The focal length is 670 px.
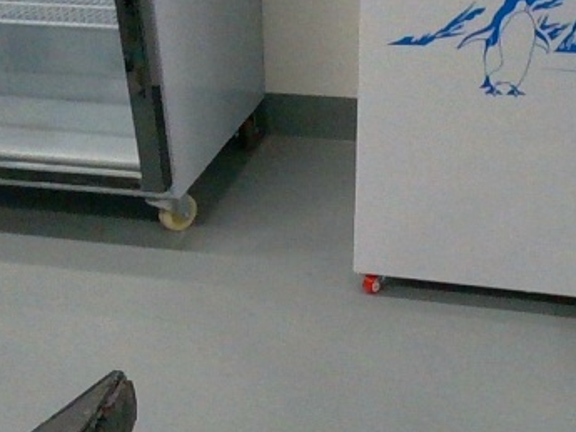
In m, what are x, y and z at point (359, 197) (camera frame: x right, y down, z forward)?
(0.098, -0.024, 0.899)

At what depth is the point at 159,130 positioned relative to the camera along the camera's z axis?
0.973 meters

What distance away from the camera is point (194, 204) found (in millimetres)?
1140

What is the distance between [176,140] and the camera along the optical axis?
991 mm

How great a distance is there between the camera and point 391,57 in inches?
31.83

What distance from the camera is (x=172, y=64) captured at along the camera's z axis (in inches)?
37.90

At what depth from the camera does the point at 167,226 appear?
44.81 inches

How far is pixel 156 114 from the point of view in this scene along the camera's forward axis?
96.5 centimetres

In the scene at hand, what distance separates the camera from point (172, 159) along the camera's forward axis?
992mm

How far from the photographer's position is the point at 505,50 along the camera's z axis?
77.0 cm
